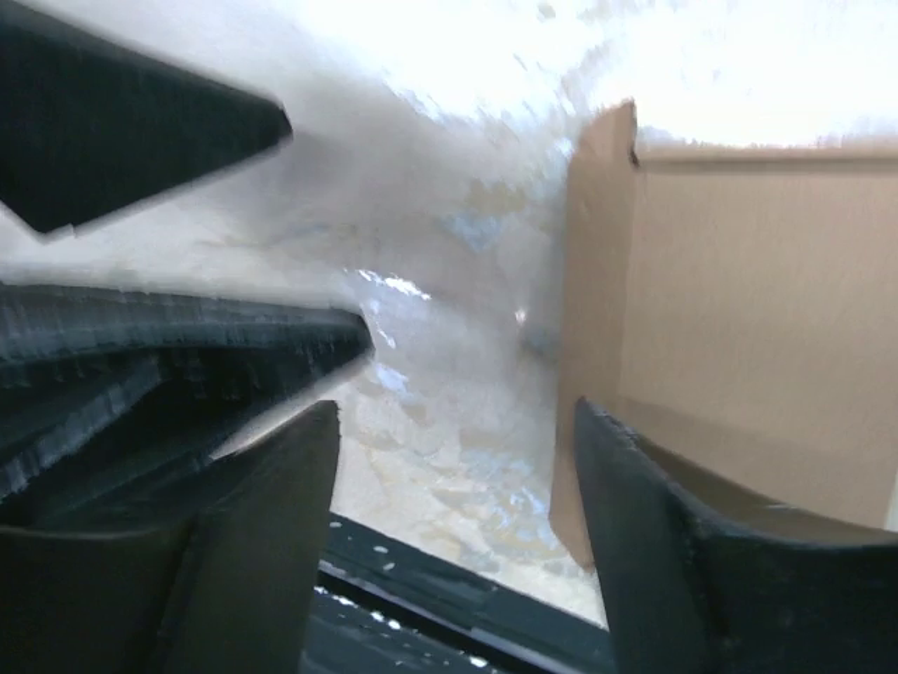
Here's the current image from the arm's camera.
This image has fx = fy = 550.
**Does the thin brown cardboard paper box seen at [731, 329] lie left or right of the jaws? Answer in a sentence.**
The thin brown cardboard paper box seen at [731, 329] lies to the gripper's right.

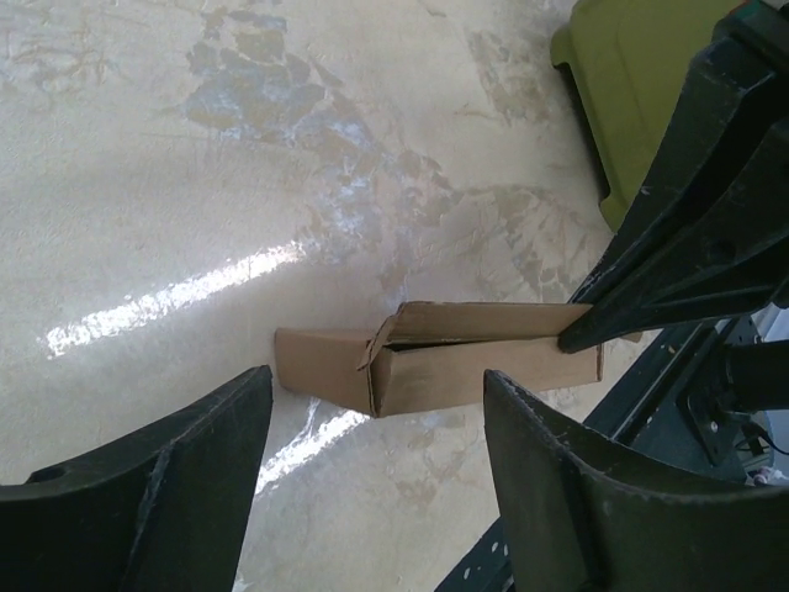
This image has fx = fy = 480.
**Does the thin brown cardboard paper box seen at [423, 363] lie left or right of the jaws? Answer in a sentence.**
The thin brown cardboard paper box seen at [423, 363] lies to the gripper's right.

